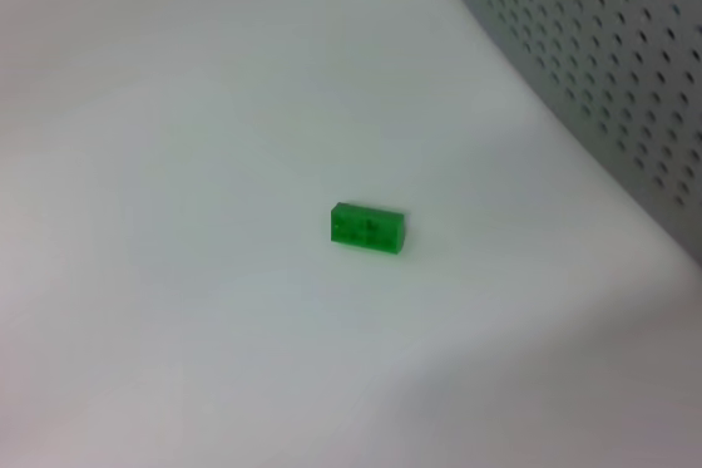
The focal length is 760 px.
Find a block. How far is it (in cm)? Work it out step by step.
Pixel: (366, 228)
Opposite edges: (332, 222), (405, 234)
Size in the image = sqrt((405 - 332)**2 + (234 - 222)**2) = 74 px
Physical size ~ 3.3 cm
Distance = focal length * physical size / size in the image = 760 * 3.3 / 74 = 33.9 cm
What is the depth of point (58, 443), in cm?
32.9
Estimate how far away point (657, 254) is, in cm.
30.7
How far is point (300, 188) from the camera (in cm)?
36.5
